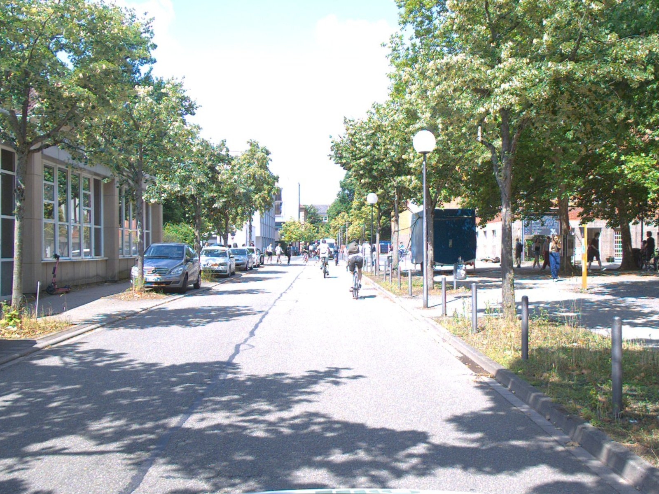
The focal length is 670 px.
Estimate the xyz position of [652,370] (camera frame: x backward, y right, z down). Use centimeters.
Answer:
(-721, 350, 128)

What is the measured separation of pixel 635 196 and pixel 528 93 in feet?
101

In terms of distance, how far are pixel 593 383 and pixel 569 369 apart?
0.72m

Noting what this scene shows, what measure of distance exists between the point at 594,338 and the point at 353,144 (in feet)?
69.5

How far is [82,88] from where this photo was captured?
12.2 m

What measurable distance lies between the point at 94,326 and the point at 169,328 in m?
1.47

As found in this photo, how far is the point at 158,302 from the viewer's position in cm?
1855

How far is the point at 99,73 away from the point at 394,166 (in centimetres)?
1714

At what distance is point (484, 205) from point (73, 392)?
27.8 meters

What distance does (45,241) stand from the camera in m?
21.1

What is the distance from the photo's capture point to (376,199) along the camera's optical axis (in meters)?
33.3

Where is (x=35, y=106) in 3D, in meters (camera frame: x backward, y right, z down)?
(-13.77, -6.08, -2.77)

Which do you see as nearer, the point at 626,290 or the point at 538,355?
the point at 538,355

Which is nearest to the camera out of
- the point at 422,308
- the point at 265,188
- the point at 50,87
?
the point at 50,87

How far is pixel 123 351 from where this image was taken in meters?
10.0

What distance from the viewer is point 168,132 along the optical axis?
65.0 feet

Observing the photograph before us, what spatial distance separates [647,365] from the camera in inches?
296

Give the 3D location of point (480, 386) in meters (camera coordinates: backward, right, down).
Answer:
(-7.37, 1.67, 1.48)

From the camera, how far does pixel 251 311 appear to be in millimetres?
15818

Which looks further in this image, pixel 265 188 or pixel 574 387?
pixel 265 188

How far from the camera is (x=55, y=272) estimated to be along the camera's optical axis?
67.9 ft

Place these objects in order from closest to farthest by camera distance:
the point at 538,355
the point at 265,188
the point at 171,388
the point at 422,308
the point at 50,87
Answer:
the point at 171,388
the point at 538,355
the point at 50,87
the point at 422,308
the point at 265,188
